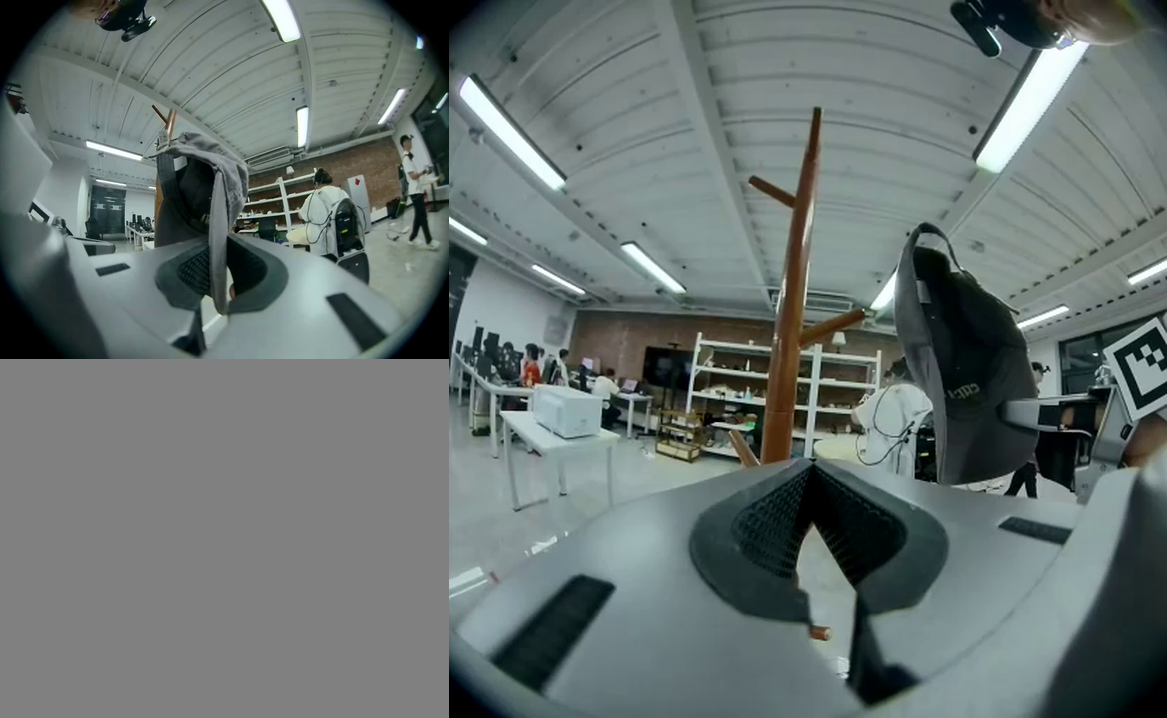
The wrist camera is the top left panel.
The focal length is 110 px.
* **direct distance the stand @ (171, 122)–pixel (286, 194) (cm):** 293.0
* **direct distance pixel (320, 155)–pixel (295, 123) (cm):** 159.2
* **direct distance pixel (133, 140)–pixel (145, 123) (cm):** 66.7
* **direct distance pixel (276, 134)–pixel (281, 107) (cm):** 78.8
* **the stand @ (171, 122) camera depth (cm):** 37.2
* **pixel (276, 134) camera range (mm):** 2294
